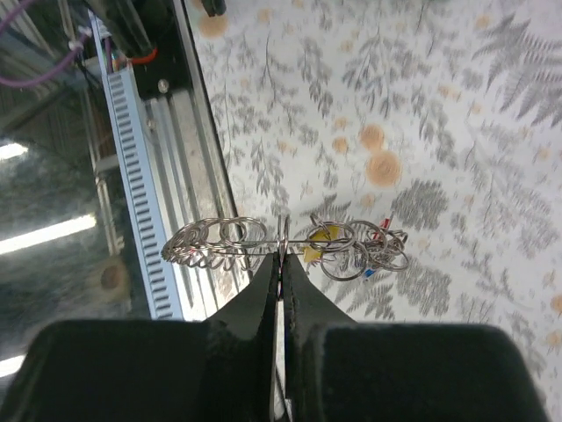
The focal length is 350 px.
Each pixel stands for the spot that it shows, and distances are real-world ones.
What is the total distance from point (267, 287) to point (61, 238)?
17.42 inches

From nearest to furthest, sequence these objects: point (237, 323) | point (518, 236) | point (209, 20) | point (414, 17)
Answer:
point (237, 323)
point (518, 236)
point (414, 17)
point (209, 20)

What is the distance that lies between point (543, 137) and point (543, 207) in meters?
0.079

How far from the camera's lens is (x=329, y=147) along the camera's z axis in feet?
1.348

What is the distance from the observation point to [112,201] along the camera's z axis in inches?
17.19

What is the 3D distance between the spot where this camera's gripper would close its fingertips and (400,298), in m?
0.280

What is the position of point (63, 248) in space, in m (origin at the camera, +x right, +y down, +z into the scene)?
(-0.284, 0.043, 0.439)

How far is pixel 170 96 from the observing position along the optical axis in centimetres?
44.2

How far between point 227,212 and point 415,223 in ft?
0.722

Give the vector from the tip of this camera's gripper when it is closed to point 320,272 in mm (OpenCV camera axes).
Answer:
(42, 47, 249)

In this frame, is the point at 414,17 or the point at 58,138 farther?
the point at 58,138

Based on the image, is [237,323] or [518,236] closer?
[237,323]

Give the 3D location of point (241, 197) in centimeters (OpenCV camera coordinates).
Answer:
(-5.1, -2.1, 41.7)

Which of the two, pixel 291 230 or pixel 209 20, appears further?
pixel 209 20

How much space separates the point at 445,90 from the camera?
0.402 m

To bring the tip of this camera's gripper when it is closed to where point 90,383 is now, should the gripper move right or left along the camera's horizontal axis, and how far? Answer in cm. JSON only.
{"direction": "left", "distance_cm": 1.7}

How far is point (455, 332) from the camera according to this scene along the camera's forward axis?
0.034 meters

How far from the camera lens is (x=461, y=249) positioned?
38.2 centimetres

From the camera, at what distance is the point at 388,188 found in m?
0.398

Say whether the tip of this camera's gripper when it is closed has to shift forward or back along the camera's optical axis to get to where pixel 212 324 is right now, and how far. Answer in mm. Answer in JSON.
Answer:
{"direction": "back", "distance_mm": 115}

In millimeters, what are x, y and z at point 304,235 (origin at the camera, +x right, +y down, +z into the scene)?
(24, 24, 404)

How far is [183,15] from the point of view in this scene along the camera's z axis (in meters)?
0.447

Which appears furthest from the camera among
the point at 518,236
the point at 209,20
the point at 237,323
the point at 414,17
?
the point at 209,20

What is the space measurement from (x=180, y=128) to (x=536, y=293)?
45.4 centimetres

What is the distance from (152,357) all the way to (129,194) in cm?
44.4

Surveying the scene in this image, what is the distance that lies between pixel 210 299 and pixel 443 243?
10.91 inches

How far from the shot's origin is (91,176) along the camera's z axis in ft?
1.456
